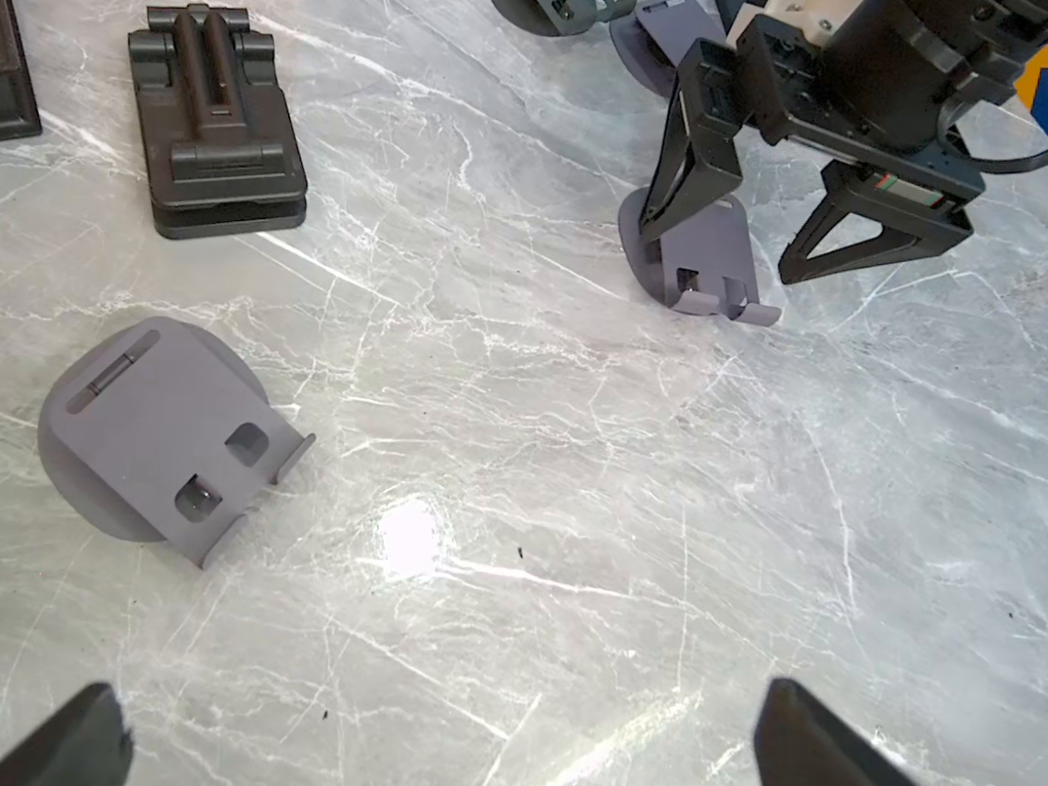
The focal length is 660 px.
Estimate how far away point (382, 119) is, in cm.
36.1
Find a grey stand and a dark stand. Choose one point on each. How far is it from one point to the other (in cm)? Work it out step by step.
Grey stand: at (164, 435), depth ≈ 24.2 cm
Dark stand: at (228, 183), depth ≈ 29.0 cm
Offset across the image ≈ 9.9 cm
Depth offset = 29.0 − 24.2 = 4.8 cm
Total distance = √(offset across the image² + depth offset²) = √(9.9² + 4.8²) = 11.0 cm
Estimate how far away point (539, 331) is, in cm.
33.2
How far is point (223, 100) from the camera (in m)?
0.300
